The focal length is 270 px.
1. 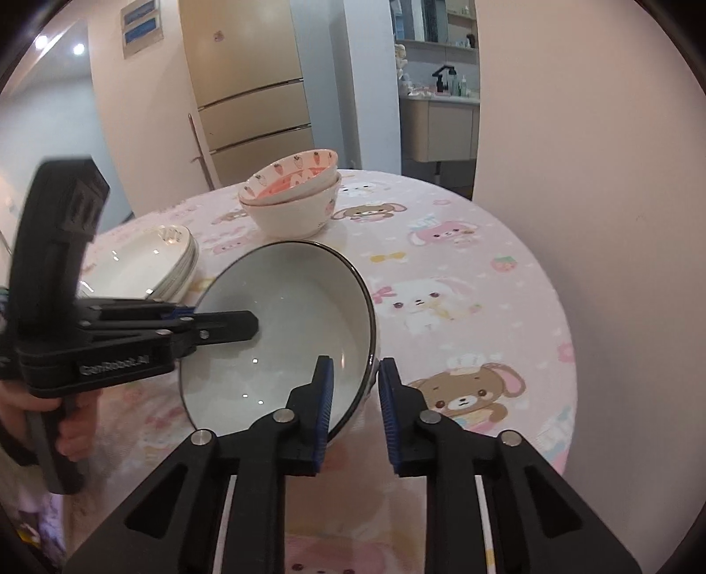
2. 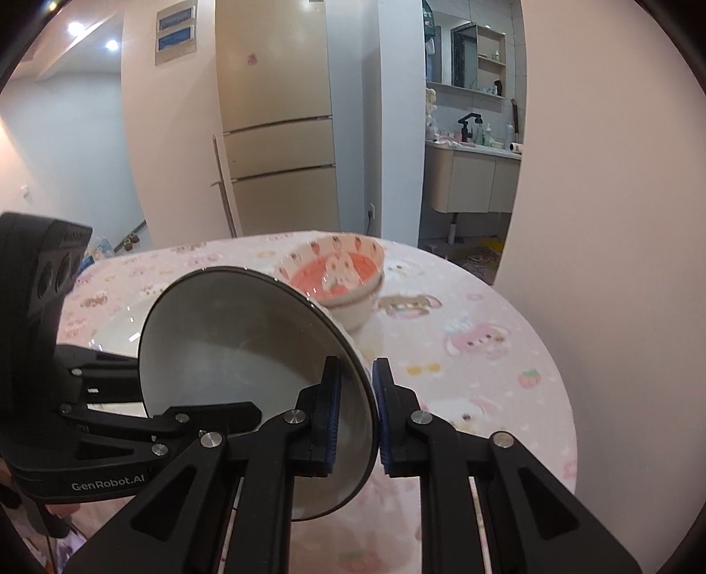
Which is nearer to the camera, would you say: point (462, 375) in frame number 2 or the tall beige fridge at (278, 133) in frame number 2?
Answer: point (462, 375) in frame number 2
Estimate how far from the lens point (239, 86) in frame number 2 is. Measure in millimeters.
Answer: 887 millimeters
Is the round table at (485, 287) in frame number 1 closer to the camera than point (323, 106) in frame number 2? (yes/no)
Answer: yes
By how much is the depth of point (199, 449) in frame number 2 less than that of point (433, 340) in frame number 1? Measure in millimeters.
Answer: 133 millimeters
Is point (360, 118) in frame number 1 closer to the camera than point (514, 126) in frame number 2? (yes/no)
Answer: yes
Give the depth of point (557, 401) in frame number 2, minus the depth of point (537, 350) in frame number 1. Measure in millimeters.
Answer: 39 millimeters
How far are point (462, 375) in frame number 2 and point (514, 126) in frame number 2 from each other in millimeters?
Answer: 2210 millimeters
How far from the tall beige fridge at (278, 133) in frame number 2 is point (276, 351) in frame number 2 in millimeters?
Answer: 1248 millimeters
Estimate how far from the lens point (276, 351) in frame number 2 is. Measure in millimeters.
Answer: 137 millimeters
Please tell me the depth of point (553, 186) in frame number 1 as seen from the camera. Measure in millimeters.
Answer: 302 millimeters
